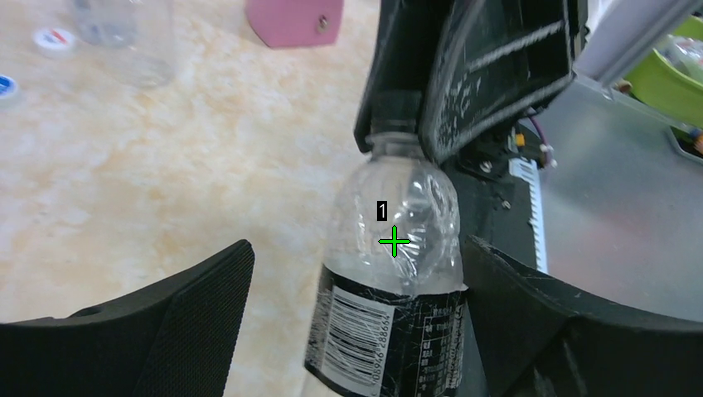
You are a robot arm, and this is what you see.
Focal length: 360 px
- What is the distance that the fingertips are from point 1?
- 3.1 cm
